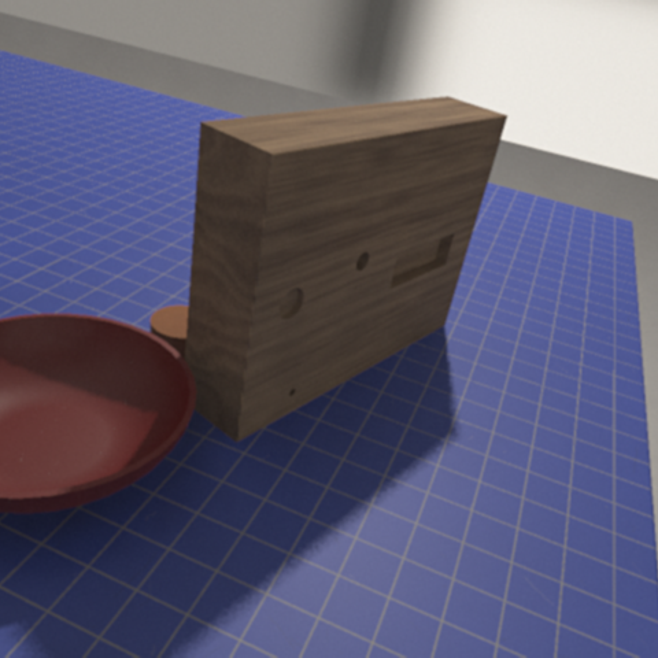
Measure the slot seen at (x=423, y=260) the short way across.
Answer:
0.022 meters
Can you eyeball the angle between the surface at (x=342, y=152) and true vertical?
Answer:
0 deg
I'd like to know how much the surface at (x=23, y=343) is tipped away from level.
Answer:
58 deg
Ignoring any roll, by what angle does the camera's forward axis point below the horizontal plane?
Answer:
31 deg
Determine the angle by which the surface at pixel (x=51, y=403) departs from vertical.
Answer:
90 deg
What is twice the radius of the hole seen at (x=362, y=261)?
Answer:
0.011 meters
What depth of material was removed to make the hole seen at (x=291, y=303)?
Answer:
0.004 meters
